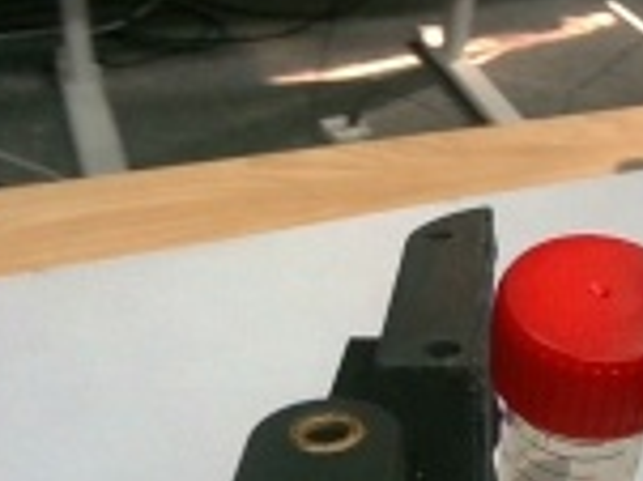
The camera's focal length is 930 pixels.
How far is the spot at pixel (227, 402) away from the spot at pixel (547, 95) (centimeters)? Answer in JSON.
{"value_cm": 166.7}
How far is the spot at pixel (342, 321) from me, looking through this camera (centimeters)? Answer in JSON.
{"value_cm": 40.7}
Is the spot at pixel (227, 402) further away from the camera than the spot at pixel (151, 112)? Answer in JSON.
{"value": false}
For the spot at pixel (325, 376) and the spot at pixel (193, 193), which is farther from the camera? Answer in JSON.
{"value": "spot at pixel (193, 193)"}
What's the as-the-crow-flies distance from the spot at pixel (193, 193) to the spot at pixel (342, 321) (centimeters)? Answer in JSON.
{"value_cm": 14.3}
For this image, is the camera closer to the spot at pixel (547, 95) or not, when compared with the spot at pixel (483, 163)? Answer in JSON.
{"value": false}
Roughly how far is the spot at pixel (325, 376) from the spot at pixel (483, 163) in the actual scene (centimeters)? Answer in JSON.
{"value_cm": 22.3}
